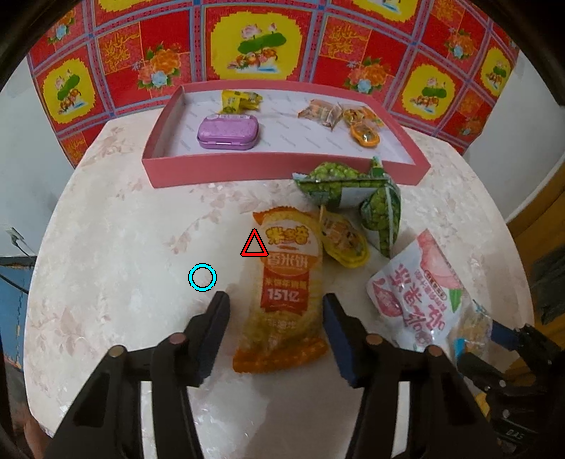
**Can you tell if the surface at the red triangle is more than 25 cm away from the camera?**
No

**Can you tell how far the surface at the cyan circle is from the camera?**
13.1 cm

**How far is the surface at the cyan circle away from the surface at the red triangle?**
4.2 cm

